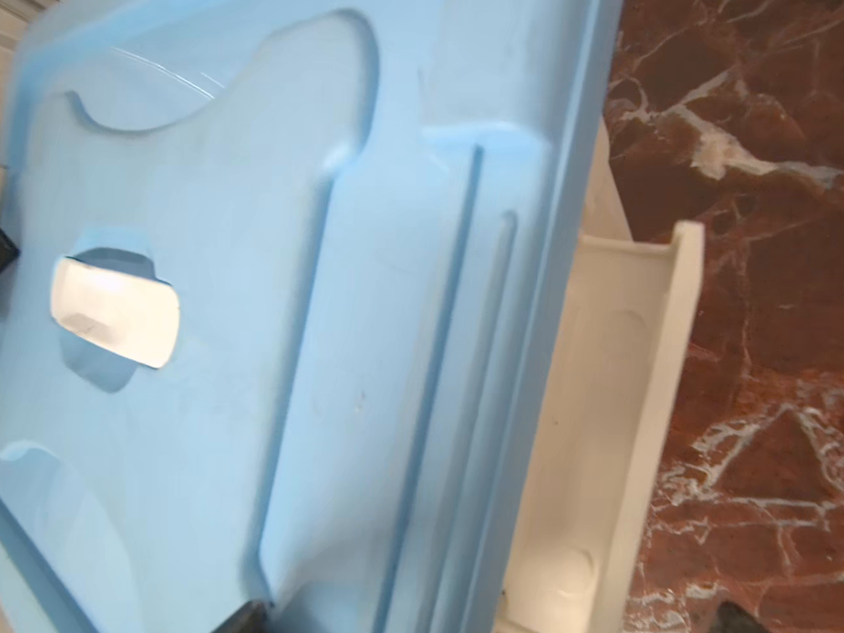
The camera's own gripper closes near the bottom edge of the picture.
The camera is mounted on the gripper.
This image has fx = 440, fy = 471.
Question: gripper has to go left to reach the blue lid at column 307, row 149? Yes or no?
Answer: yes

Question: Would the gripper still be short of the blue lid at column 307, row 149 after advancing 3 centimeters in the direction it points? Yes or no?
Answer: yes

